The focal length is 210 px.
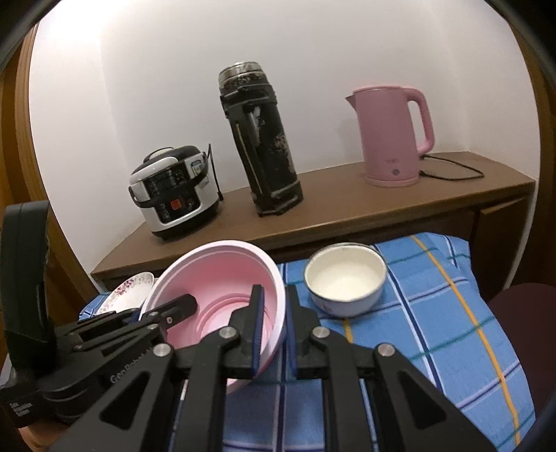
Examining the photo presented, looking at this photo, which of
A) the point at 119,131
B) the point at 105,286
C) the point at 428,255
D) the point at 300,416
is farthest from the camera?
the point at 119,131

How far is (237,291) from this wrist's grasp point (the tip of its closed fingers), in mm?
60

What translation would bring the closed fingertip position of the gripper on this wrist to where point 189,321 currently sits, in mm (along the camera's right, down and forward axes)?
(-72, 37, 38)

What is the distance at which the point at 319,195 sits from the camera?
48.3 cm

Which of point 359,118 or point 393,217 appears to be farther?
point 359,118

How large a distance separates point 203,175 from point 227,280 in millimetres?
368

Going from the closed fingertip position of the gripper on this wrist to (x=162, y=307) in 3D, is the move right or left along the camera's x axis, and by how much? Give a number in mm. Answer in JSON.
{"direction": "left", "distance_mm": 82}

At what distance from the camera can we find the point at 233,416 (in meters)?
0.159

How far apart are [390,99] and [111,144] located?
949mm

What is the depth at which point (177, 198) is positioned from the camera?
17.54 inches

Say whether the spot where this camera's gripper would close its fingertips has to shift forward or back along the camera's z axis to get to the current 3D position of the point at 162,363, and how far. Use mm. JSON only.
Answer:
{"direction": "back", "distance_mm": 73}

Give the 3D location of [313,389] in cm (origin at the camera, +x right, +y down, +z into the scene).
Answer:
(4.2, 15.1, 17.0)

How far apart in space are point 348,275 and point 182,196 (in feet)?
1.253

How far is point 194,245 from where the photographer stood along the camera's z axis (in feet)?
1.402

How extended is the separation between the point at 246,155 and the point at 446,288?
15.56 inches

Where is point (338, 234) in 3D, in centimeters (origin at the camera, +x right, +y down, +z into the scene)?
(11.9, -0.5, 36.0)

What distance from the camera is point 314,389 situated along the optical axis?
0.553ft

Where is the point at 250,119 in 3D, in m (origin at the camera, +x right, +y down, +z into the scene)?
(-0.040, -0.223, 0.355)

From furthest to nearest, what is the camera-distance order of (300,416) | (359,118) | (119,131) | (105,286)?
(119,131) > (105,286) > (359,118) > (300,416)

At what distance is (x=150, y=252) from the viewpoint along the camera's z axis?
471 mm

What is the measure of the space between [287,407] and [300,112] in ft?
2.417

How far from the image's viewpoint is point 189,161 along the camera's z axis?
0.447 metres

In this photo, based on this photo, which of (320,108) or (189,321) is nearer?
(189,321)

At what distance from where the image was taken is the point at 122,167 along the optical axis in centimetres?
69.1

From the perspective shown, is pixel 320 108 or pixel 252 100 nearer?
pixel 252 100

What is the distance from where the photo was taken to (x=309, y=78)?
545 millimetres

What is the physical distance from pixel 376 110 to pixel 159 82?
0.749 m
